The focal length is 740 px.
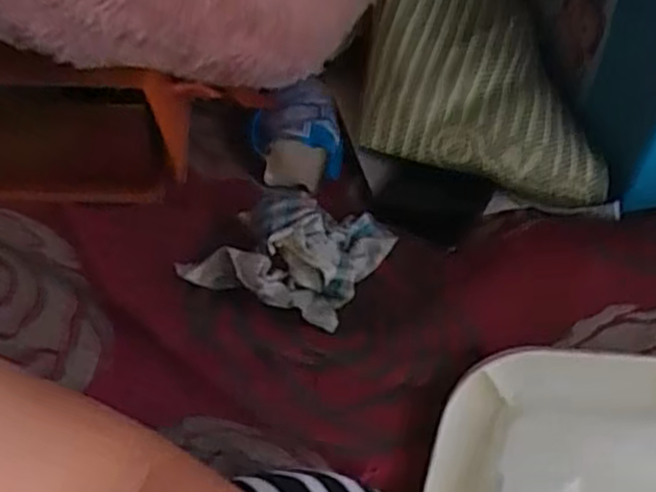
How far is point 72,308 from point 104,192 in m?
0.09

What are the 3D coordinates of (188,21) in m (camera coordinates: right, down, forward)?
(-0.084, -0.136, 0.456)

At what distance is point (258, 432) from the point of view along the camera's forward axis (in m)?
0.51

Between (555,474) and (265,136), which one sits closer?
(555,474)

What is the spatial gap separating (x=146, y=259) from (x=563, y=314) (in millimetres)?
290

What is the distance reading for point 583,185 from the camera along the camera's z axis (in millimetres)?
568

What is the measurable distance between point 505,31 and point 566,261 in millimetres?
196

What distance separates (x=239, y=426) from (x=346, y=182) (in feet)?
0.69

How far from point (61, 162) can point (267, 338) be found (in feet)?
0.65

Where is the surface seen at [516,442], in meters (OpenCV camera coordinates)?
(0.128, 0.133, 0.496)

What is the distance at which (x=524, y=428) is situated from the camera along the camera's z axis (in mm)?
493

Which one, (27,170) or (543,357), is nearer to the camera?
(543,357)

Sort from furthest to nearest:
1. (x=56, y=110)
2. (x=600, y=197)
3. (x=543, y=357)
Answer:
(x=600, y=197)
(x=56, y=110)
(x=543, y=357)

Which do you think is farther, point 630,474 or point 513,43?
point 513,43

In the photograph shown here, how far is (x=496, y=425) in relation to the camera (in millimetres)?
513

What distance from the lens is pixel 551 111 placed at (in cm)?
63.4

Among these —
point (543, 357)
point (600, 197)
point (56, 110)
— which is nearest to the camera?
point (543, 357)

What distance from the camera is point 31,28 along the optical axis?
42.1cm

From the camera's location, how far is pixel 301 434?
0.51 m

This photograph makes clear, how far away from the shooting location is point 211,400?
1.649ft

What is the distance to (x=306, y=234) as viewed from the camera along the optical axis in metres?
0.50

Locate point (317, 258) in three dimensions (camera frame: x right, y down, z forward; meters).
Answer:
(-0.007, 0.008, 0.484)

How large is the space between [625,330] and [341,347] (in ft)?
0.67
